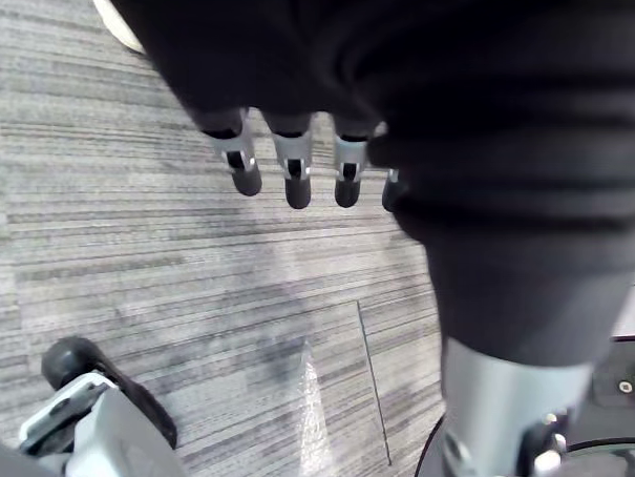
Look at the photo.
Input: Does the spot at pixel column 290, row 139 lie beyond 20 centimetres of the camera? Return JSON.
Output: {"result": false}
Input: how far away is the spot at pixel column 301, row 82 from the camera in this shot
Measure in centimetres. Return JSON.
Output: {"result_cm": 7.9}
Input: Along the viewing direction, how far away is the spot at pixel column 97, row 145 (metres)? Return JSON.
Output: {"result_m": 0.445}
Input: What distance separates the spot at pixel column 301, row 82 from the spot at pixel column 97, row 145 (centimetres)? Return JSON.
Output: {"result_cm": 47.7}
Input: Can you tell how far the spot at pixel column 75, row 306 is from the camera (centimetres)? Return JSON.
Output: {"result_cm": 40.0}
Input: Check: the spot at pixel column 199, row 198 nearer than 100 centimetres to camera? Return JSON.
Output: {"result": true}
